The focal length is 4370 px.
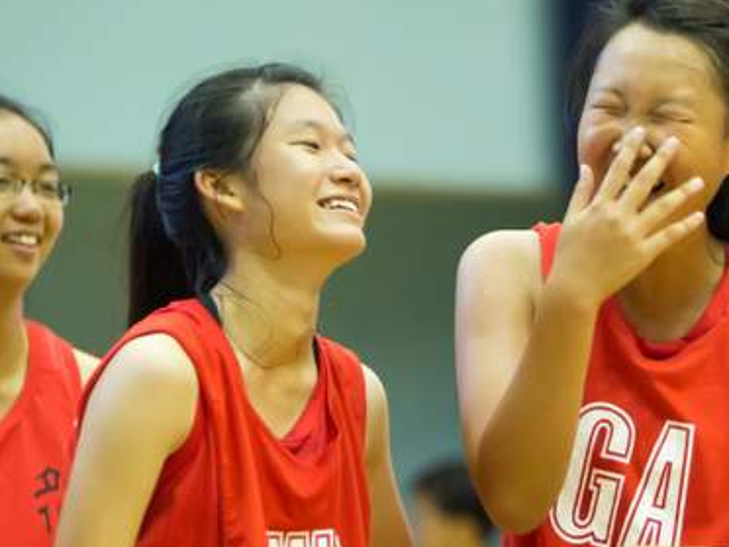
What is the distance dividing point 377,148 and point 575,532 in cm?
978

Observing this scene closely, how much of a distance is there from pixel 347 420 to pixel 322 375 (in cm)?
8

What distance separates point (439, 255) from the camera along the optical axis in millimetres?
17224

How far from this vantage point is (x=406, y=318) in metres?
17.5

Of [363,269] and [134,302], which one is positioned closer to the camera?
[134,302]

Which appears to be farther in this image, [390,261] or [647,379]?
[390,261]

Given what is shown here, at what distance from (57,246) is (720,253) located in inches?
403

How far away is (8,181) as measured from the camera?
776 cm

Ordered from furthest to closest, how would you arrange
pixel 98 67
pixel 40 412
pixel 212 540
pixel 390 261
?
pixel 390 261 → pixel 98 67 → pixel 40 412 → pixel 212 540

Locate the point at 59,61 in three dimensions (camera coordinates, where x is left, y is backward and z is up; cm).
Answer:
(99, -1423, 69)

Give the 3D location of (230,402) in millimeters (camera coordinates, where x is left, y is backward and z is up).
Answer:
(175, -5688, -168)

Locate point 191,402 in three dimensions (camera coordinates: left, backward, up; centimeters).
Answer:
(22, -561, -17)

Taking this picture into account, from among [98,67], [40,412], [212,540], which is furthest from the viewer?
[98,67]

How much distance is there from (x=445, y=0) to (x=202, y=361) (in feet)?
33.3

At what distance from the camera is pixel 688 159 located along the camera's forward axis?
5549 millimetres

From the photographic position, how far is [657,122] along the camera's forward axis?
558cm

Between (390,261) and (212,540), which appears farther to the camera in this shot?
(390,261)

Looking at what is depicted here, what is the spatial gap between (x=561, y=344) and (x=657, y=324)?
558 mm

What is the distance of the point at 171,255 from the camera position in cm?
646

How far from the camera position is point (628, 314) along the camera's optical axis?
5820mm

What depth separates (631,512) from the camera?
556cm

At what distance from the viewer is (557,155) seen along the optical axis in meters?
15.9

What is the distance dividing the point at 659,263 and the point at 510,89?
10064 mm
